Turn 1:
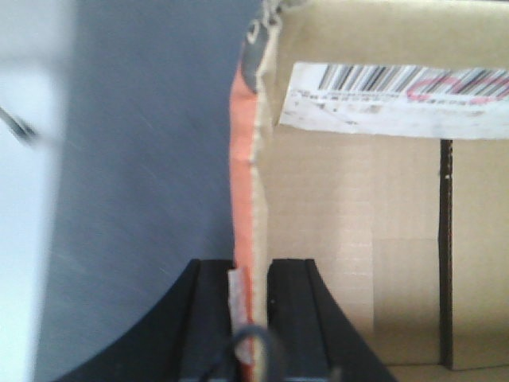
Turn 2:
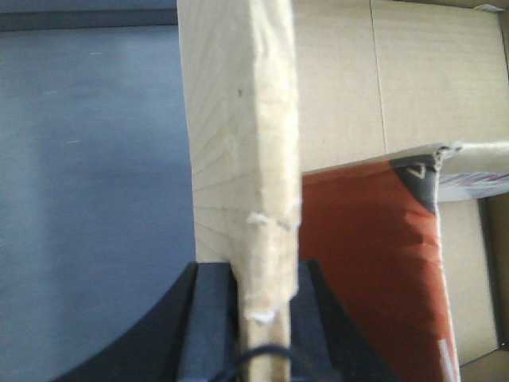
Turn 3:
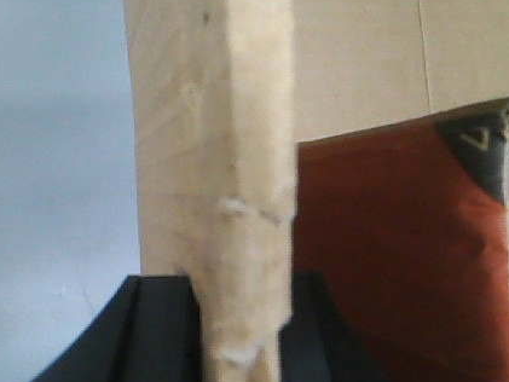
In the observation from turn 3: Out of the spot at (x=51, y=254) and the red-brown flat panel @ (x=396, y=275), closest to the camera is the red-brown flat panel @ (x=396, y=275).
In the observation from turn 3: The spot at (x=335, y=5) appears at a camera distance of 0.302 m.
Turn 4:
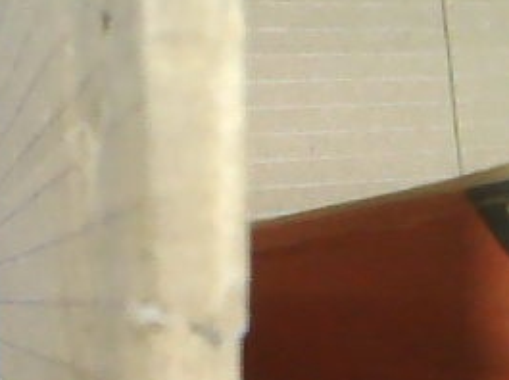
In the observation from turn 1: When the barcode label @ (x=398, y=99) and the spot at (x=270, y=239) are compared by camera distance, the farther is the spot at (x=270, y=239).
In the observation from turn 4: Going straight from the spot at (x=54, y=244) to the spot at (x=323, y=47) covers 0.202 m.
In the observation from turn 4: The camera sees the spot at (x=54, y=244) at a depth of 0.128 m.
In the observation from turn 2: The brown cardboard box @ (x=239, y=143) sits 0.092 m from the camera.
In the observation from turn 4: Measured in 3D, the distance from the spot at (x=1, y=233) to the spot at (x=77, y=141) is 0.097 m.
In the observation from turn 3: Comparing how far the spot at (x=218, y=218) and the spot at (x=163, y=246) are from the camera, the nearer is the spot at (x=218, y=218).
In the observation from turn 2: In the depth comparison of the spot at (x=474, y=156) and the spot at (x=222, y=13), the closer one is the spot at (x=222, y=13).
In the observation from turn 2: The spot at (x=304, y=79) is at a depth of 0.300 m.
